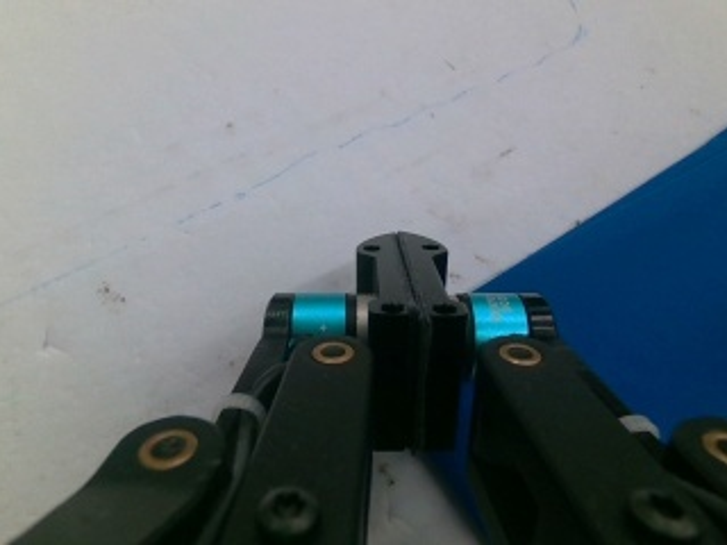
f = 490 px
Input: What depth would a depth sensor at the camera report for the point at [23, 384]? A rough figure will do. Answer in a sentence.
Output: The photo places the point at [23, 384] at a depth of 0.10 metres.
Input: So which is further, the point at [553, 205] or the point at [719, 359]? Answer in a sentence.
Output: Between the point at [553, 205] and the point at [719, 359], the one lying at greater depth is the point at [553, 205].
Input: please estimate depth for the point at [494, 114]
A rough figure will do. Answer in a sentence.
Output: In camera coordinates, the point at [494, 114] has a depth of 0.15 metres.
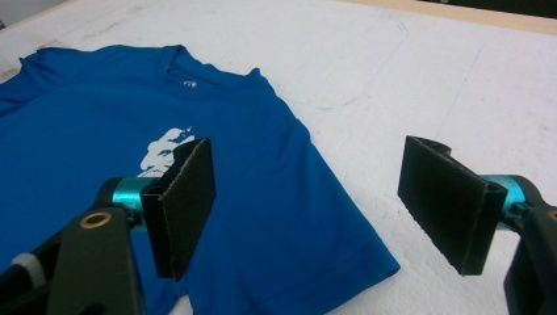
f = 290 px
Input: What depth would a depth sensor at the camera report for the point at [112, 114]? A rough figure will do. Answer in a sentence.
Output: The photo places the point at [112, 114] at a depth of 0.28 metres.
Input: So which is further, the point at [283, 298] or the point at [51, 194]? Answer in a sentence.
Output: Between the point at [283, 298] and the point at [51, 194], the one lying at greater depth is the point at [51, 194].
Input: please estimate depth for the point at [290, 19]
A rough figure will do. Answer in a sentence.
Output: In camera coordinates, the point at [290, 19] has a depth of 0.37 metres.
